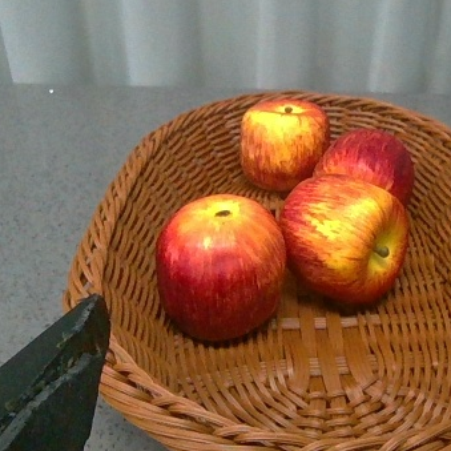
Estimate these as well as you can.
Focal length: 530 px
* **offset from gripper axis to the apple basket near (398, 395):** right 0.049 meters, down 0.138 meters
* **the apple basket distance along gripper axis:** 0.090 meters
